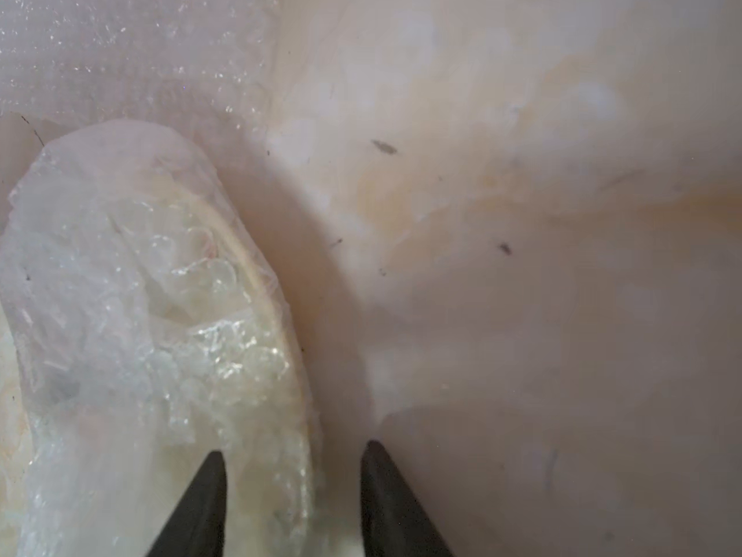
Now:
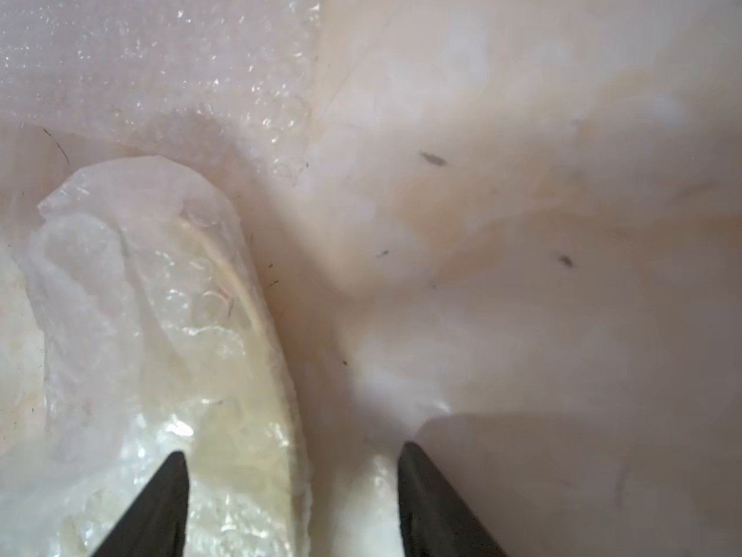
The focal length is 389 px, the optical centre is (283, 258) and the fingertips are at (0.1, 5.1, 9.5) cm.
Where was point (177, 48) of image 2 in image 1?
[144, 34]
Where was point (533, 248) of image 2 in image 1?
[476, 236]
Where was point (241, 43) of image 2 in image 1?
[204, 29]
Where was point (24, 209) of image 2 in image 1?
[3, 197]
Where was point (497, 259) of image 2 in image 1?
[442, 247]
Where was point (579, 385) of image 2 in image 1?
[515, 372]
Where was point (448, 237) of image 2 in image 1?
[397, 225]
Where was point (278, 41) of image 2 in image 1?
[240, 28]
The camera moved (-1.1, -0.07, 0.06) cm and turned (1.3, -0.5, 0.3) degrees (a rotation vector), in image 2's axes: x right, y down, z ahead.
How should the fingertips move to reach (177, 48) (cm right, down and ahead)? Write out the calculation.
Match in image 1: (144, 34)
Lens distortion: small
Corrected for the turn = (144, 34) rotated by (-1.3, 0.5, -0.3) degrees = (148, 47)
Parallax in x = 148 - 177 = -29 px
Pixels from centre = 148 - 283 = -135 px
Depth = (focal length * move right - pixels from centre * move ahead) / parallax = (389 * (-1.1) - (-135) * 0.06) / (-29) = (-427.9 - (-8.1)) / (-29) = -419.8 / (-29) = 14.5 cm
Right of the camera: about -4.0 cm
Down from the camera: about -7.3 cm
From the fingertips = (right, down, depth) - fingertips = (-4.0, -7.3, 14.5) - (0.1, 5.1, 9.5) = (-4.1, -12.4, 5.0) cm
Between the fingers? no
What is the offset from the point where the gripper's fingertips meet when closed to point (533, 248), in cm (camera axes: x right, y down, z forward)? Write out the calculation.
Match in image 1: (476, 236)
Lens distortion: small
Corrected for the turn = (476, 236) rotated by (-1.3, 0.5, -0.3) degrees = (480, 244)
Parallax in x = 480 - 533 = -53 px
Pixels from centre = 480 - 283 = 197 px
Depth = (focal length * move right - pixels from centre * move ahead) / parallax = (389 * (-1.1) - 197 * 0.06) / (-53) = (-427.9 - 11.82) / (-53) = -439.72 / (-53) = 8.3 cm
Right of the camera = (x - centre x) * depth / focal length = (533 - 283) * 8.3 / 389 = 5.3 cm
Down from the camera = (y - centre y) * depth / focal length = (248 - 258) * 8.3 / 389 = -0.2 cm
From the fingertips = (right, down, depth) - fingertips = (5.3, -0.2, 8.3) - (0.1, 5.1, 9.5) = (5.2, -5.3, -1.2) cm
Between the fingers? no
